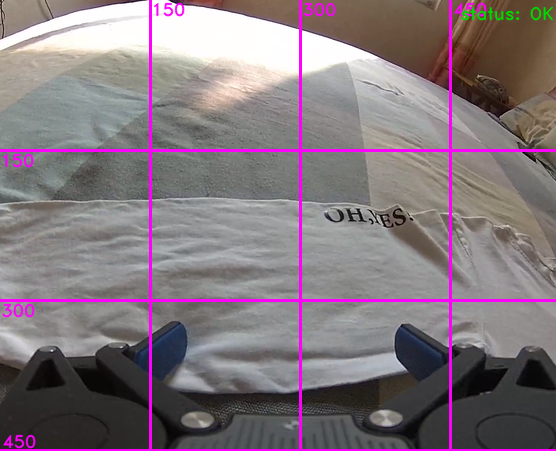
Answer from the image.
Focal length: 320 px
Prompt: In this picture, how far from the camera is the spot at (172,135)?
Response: approximately 27.7 cm

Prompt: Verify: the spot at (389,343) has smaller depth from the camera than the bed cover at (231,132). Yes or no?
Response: yes

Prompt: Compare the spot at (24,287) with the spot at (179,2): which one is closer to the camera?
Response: the spot at (24,287)

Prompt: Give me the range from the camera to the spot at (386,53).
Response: approximately 201.2 cm

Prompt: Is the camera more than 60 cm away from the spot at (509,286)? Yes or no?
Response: no

